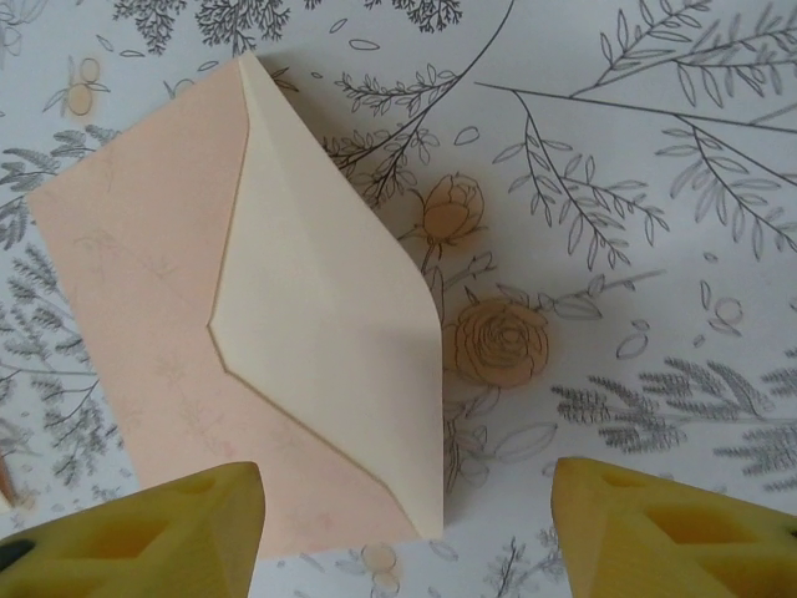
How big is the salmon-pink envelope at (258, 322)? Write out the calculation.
Real size ≈ 16.0 cm
Edges: (171, 103), (348, 546)
Size in pixels = √((348 - 171)² + (546 - 103)²) = 477 px
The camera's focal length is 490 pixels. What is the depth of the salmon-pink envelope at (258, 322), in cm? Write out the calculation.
Depth = focal length × real size / size in pixels = 490 × 16.0 / 477 = 16.4 cm
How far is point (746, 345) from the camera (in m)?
0.118
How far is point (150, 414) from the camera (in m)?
0.187
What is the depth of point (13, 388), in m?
0.212
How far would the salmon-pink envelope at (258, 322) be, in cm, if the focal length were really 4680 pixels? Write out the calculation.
Depth = focal length × real size / size in pixels = 4680 × 16.0 / 477 = 157.0 cm
